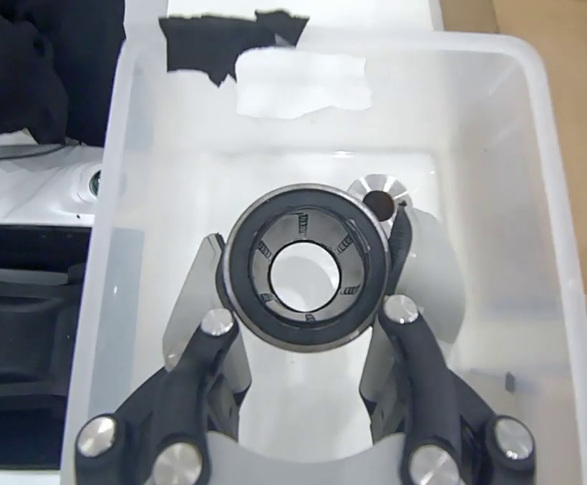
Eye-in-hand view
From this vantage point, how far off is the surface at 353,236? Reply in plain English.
The camera sees the surface at 353,236 at a depth of 11.2 centimeters.
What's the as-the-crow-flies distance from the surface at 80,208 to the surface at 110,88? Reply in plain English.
The surface at 80,208 and the surface at 110,88 sit about 20.8 centimeters from each other.
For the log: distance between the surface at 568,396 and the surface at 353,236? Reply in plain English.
distance from the surface at 568,396 to the surface at 353,236 is roughly 10.7 centimeters
